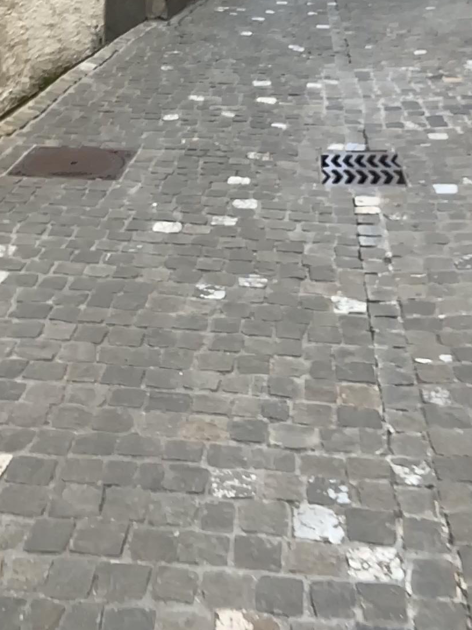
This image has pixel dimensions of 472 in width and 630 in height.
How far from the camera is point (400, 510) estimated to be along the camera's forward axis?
2.07 meters

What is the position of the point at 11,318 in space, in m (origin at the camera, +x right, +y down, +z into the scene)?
(-0.67, 0.01, 2.78)

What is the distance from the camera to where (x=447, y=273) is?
10.3ft

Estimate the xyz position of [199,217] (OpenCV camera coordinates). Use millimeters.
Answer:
(-139, -372, 3572)

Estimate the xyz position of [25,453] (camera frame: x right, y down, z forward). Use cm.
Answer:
(-48, 32, 218)

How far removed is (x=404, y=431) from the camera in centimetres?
233

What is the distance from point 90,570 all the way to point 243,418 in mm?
628

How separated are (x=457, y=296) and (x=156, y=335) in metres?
0.98

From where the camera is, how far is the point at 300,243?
337 cm

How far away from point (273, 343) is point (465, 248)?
1001 millimetres

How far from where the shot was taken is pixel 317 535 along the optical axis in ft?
6.47

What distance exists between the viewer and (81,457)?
218 cm

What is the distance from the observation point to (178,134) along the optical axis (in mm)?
4618

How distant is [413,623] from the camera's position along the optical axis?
5.83ft

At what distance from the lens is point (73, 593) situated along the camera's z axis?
1.80 m
